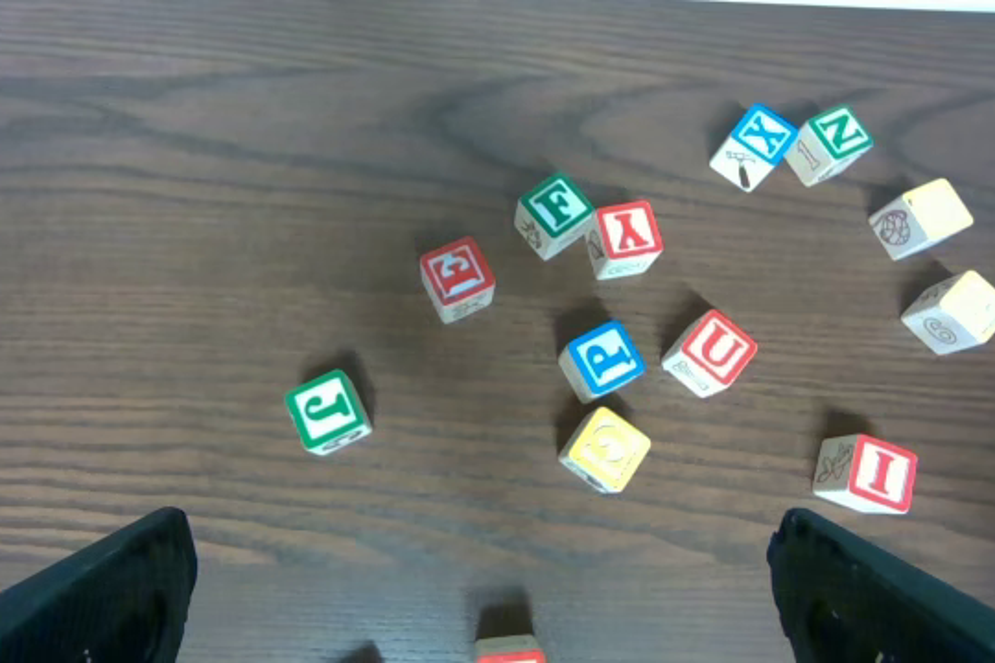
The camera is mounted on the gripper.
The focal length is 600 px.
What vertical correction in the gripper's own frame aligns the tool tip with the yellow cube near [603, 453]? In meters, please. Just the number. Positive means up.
-0.104
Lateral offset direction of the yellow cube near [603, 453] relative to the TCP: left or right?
right
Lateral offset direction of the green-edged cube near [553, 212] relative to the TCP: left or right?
right
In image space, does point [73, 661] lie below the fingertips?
yes
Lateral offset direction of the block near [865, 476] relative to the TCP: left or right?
right
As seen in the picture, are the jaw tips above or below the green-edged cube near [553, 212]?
below
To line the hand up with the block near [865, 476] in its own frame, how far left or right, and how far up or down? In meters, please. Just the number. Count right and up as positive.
0.186, -0.115
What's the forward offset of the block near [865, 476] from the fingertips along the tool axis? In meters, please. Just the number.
0.155
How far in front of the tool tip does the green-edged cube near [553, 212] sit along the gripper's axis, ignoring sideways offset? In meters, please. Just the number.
0.240
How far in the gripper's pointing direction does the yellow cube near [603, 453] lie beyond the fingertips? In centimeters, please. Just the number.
15.8
